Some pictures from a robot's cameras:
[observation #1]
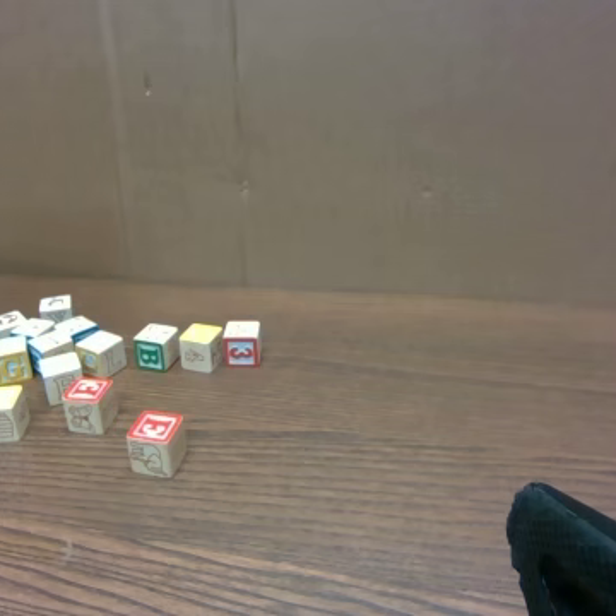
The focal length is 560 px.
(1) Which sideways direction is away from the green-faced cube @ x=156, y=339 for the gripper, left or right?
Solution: right
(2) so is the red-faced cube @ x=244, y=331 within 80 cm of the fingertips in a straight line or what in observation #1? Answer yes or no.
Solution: yes
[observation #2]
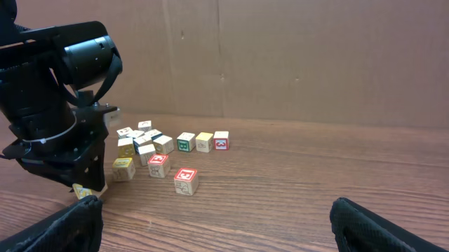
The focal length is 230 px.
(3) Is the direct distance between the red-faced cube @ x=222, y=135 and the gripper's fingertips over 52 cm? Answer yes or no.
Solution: no
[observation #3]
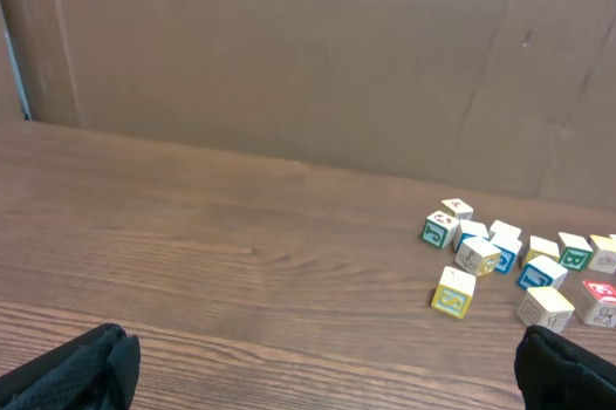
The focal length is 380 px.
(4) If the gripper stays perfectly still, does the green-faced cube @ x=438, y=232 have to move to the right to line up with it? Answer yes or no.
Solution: no
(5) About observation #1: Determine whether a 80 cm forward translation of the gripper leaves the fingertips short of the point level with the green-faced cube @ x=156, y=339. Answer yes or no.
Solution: no
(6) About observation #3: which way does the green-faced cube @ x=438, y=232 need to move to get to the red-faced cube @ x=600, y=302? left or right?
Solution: right
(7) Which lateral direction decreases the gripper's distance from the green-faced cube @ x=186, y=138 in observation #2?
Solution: left
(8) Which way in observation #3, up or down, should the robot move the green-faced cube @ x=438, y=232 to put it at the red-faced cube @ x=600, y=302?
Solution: down
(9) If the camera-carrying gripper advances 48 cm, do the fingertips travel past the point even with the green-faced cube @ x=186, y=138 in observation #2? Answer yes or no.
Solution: yes
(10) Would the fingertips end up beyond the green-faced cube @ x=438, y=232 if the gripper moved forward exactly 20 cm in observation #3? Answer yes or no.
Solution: no
